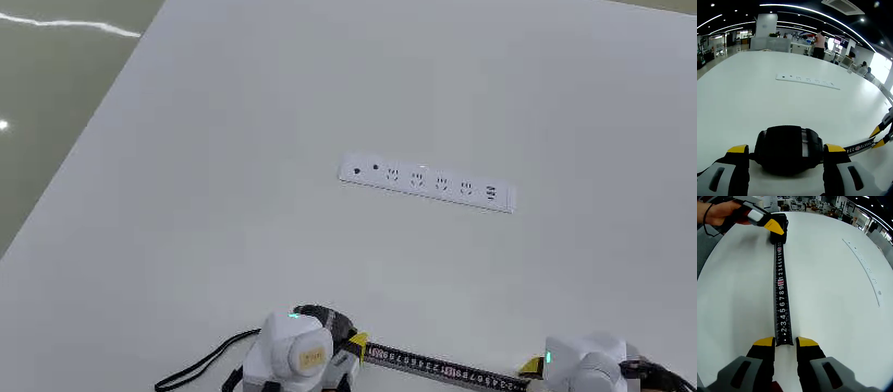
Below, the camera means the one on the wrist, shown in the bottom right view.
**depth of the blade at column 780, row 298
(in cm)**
13.8 cm

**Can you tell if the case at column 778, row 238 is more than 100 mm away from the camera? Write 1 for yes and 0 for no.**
1

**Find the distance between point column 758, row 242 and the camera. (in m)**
0.218 m

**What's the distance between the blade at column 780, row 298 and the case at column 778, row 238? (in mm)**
166 mm

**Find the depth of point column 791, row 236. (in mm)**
240 mm

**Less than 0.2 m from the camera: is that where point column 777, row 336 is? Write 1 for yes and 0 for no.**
1

